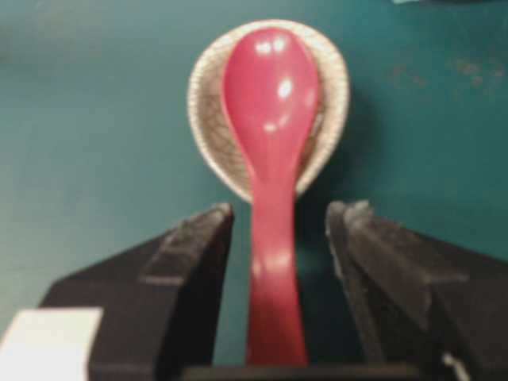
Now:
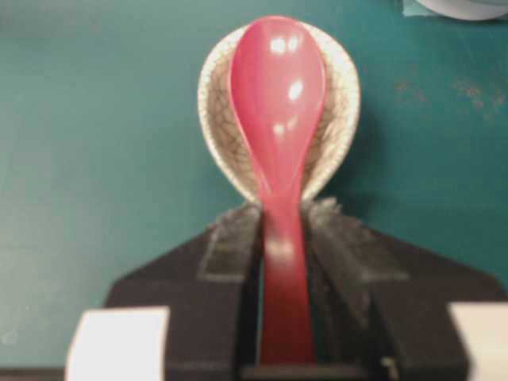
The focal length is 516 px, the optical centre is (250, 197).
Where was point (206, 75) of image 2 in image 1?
[195, 81]
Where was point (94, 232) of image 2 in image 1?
[101, 244]
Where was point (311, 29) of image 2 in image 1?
[296, 27]
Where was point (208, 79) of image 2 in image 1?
[197, 86]
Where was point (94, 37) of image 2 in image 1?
[94, 61]
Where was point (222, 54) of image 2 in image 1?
[210, 60]
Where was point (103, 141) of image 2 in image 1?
[107, 157]
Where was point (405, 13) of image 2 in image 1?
[396, 1]
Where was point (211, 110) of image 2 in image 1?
[202, 115]
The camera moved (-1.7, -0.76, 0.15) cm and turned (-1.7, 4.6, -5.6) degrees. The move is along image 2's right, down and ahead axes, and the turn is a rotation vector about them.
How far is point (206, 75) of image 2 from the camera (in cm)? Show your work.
In image 1: (195, 81)
Lens distortion: small
With the camera's turn undone = (195, 81) rotated by (1.7, -4.6, 5.6) degrees = (165, 56)
Shift in x = 165 - 206 = -41 px
Pixels from centre = 165 - 250 = -85 px
Depth = (focal length * move right - pixels from centre * move ahead) / shift = (516 * (-1.7) - (-85) * 0.15) / (-41) = (-877.2 - (-12.75)) / (-41) = -864.45 / (-41) = 21.1 cm
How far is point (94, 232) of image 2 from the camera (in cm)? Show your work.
In image 1: (101, 244)
Lens distortion: small
With the camera's turn undone = (101, 244) rotated by (1.7, -4.6, 5.6) degrees = (52, 213)
Shift in x = 52 - 94 = -42 px
Pixels from centre = 52 - 250 = -198 px
Depth = (focal length * move right - pixels from centre * move ahead) / shift = (516 * (-1.7) - (-198) * 0.15) / (-42) = (-877.2 - (-29.7)) / (-42) = -847.5 / (-42) = 20.2 cm
